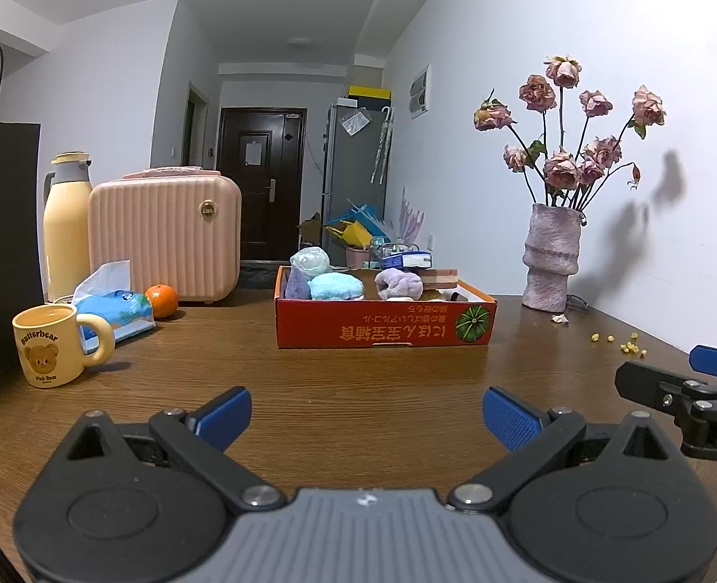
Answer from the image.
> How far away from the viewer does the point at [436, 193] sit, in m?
2.02 m or so.
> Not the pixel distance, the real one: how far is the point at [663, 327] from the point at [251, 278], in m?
About 1.39 m.
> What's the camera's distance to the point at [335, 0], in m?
2.36 m or so.
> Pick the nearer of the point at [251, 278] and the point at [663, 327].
Looks like the point at [663, 327].
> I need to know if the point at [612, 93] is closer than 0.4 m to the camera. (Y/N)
N
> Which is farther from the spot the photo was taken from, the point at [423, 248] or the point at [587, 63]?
I'd go with the point at [423, 248].
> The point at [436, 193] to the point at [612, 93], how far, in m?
They're about 1.35 m apart.
